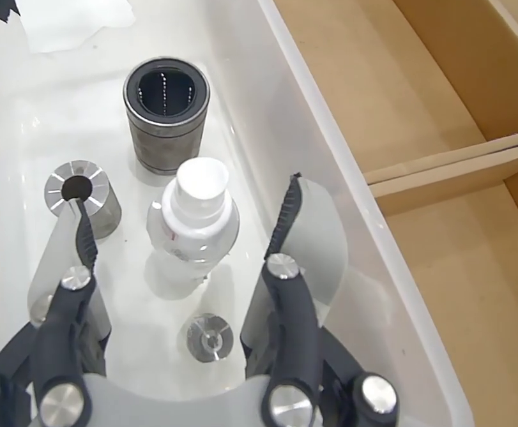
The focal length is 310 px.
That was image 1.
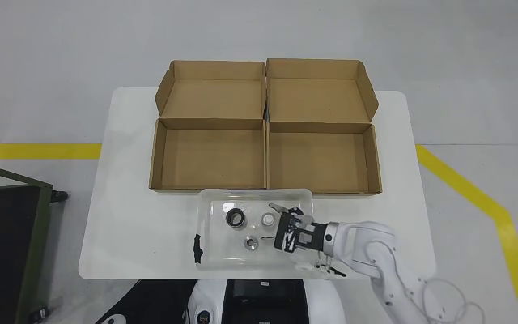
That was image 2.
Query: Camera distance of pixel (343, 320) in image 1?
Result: Along the camera's viewing axis, pixel (343, 320) in image 1 is 17.5cm out.
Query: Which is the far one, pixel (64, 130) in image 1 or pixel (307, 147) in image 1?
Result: Of pixel (64, 130) in image 1 and pixel (307, 147) in image 1, the more remote from the camera is pixel (64, 130) in image 1.
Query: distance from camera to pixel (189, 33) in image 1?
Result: The camera depth at pixel (189, 33) in image 1 is 23.3cm.
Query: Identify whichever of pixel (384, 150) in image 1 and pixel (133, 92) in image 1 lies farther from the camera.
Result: Of pixel (384, 150) in image 1 and pixel (133, 92) in image 1, the more remote from the camera is pixel (384, 150) in image 1.
